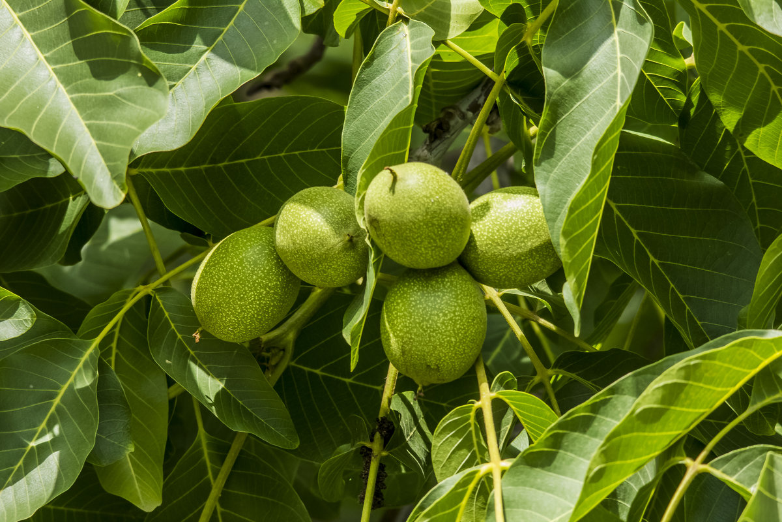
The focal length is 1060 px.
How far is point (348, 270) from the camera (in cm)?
42.8
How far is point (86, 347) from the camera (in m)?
0.444
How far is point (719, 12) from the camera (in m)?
0.426
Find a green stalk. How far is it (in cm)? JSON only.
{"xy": [524, 344], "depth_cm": 46.2}
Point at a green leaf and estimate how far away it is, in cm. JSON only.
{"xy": [140, 400], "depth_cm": 46.9}
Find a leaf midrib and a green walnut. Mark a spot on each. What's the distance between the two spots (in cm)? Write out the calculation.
Leaf midrib: at (210, 372), depth ≈ 45.2 cm
Green walnut: at (433, 324), depth ≈ 41.3 cm
Gap in the image plane ≈ 9.6 cm
Depth gap = 45.2 - 41.3 = 3.9 cm
Straight-line distance = √(gap in the image plane² + depth gap²) = √(9.6² + 3.9²) = 10.4 cm
